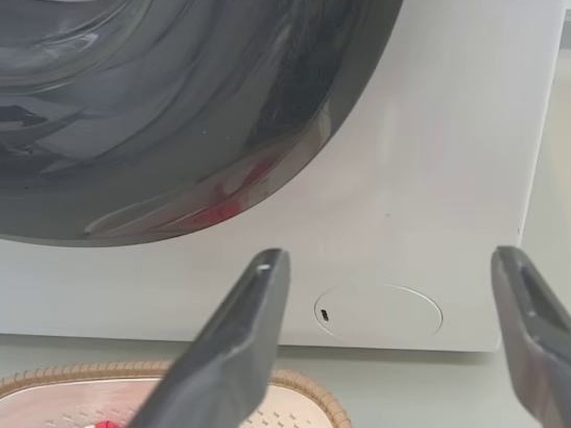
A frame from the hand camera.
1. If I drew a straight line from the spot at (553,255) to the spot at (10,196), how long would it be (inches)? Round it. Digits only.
20
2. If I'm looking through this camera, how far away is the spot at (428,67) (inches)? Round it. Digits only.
10
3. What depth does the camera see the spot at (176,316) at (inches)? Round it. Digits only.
19
